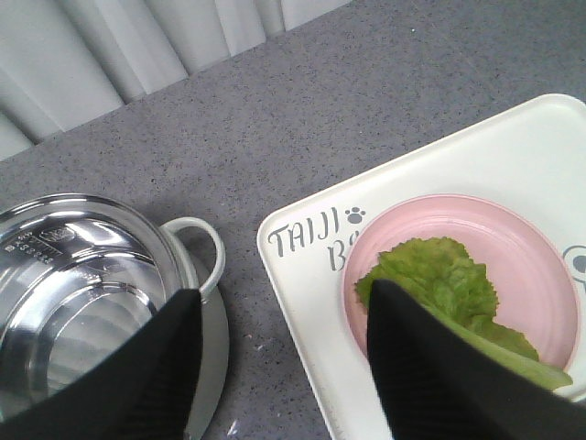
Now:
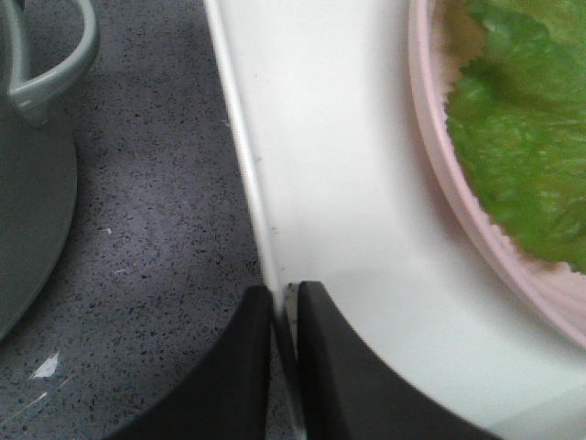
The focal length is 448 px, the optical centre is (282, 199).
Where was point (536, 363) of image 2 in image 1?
hidden
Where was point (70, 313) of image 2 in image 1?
[241, 394]
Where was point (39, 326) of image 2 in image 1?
[226, 406]
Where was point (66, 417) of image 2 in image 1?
out of view
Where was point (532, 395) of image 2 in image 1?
hidden
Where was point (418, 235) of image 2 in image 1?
hidden
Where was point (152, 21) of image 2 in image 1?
[246, 178]
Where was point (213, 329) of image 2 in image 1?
hidden
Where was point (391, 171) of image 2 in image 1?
hidden
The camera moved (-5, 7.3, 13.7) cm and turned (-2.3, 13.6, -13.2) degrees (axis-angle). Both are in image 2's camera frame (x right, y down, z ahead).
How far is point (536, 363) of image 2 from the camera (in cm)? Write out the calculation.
Same point in image 1: hidden, so can't triangulate
Depth ≈ 13.6 cm
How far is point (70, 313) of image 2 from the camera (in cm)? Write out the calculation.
Same point in image 1: (241, 394)
Lens distortion: small
With the camera's turn undone = (241, 394) rotated by (2.3, -13.6, 13.2) degrees = (87, 357)
Parallax in y = 357 − 313 = 44 px
Pixels from centre = 357 − 199 = 158 px
Depth = (focal length × move down − pixels from centre × move ahead) / parallax = (448 × 7.3 − 158 × 13.7) / 44 = (3270.4 − 2164.6) / 44 = 1105.8 / 44 = 25.1 cm
